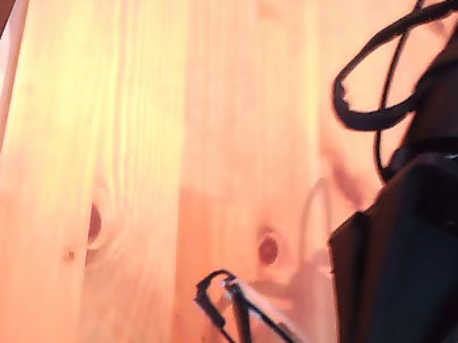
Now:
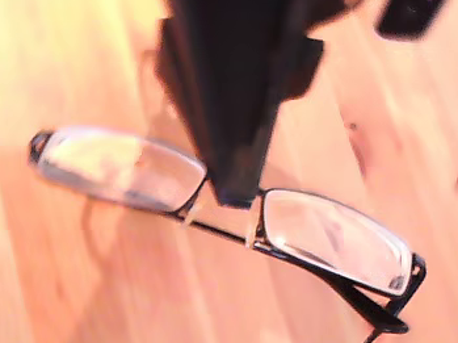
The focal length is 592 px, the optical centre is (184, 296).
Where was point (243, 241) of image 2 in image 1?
out of view
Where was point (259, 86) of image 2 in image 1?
moved
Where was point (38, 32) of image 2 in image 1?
[247, 100]
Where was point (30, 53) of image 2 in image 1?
[237, 115]
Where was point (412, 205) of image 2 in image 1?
out of view
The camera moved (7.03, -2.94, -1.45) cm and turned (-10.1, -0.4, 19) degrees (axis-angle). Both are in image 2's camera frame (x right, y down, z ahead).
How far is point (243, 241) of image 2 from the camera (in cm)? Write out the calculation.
Same point in image 1: out of view, so can't triangulate
Depth ≈ 34.4 cm
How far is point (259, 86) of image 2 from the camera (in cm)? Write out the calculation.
Same point in image 1: it moved, so can't triangulate
Depth ≈ 18.4 cm
